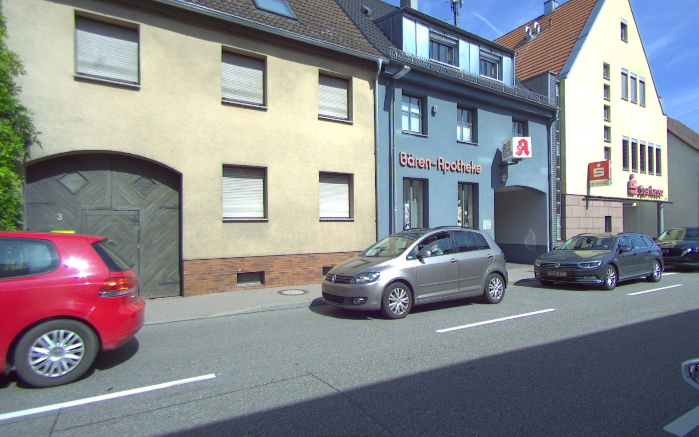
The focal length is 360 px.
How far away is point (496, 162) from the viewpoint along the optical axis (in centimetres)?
1346

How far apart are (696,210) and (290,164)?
31184 millimetres

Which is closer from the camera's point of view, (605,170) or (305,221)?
(305,221)

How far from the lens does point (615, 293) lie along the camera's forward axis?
801 centimetres

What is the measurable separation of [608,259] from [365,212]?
657cm

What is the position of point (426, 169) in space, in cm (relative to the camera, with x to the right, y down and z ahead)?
(244, -162, 1174)

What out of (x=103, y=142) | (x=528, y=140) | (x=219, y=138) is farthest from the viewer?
(x=528, y=140)

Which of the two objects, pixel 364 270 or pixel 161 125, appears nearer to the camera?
pixel 364 270

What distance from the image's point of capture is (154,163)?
25.8 feet

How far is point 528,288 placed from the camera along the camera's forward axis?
9290 millimetres

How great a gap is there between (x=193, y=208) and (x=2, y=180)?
310 centimetres

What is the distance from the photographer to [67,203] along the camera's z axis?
281 inches

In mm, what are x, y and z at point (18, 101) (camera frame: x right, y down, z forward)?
(-6015, -2069, 6461)

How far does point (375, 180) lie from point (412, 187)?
2.15 metres

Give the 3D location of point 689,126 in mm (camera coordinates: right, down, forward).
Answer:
(33219, -8927, 35300)

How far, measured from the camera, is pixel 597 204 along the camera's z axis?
57.6 ft

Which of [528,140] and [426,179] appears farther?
[528,140]

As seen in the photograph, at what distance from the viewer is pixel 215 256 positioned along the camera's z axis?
8228mm

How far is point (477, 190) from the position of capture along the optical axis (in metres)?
12.9

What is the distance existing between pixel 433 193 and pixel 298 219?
483 centimetres

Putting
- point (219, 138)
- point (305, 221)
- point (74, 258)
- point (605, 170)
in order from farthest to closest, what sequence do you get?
point (605, 170)
point (305, 221)
point (219, 138)
point (74, 258)

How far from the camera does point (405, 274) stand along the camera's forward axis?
6293mm

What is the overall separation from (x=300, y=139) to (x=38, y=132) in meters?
5.26
